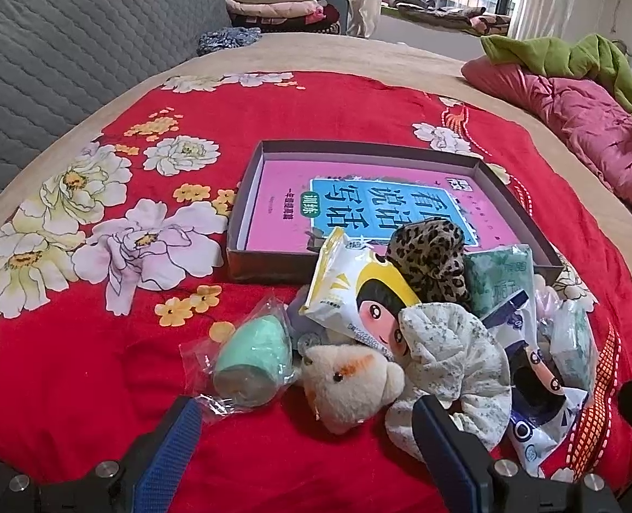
In the depth comparison of the shallow box @ (x=253, y=261) and the beige plush toy @ (x=346, y=385), the closer one is the beige plush toy.
In the depth comparison of the bagged mint sponge @ (x=253, y=358) and the leopard scrunchie @ (x=431, y=258), the closer one is the bagged mint sponge.
In the depth comparison of the yellow tissue pack @ (x=357, y=294) and the flowered scrunchie @ (x=455, y=360), the closer one is the flowered scrunchie.
In the depth comparison of the red flowered blanket @ (x=56, y=382) and the spot at (x=346, y=199), the closer one is the red flowered blanket @ (x=56, y=382).
In the depth comparison of the spot at (x=281, y=47) and the spot at (x=589, y=302), the closer one is the spot at (x=589, y=302).
The distance between the lens and the spot at (x=432, y=272) is 21.9 centimeters.
